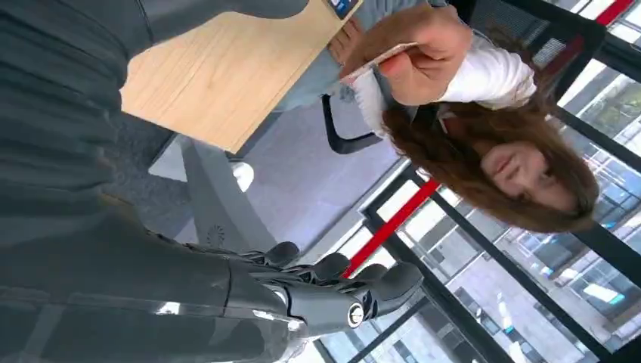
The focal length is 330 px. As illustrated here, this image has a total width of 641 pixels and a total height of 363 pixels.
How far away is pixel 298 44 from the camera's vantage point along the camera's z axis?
575mm

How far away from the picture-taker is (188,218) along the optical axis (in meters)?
1.74

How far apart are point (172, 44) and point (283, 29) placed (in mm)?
181

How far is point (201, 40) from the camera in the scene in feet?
1.50

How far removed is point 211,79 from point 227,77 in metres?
0.03

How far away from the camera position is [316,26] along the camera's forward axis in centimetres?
57.5

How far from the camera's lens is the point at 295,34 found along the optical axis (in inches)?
21.95

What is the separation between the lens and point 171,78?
1.521ft

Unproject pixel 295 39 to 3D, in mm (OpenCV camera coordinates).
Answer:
(-45, -250, 564)

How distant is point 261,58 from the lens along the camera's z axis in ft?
1.79

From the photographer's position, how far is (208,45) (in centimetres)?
46.9

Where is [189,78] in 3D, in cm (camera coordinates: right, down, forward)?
(-19.6, -15.7, 48.4)

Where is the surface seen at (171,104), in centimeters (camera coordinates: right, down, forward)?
(-22.6, -11.9, 49.1)

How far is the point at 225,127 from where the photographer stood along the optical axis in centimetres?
58.9
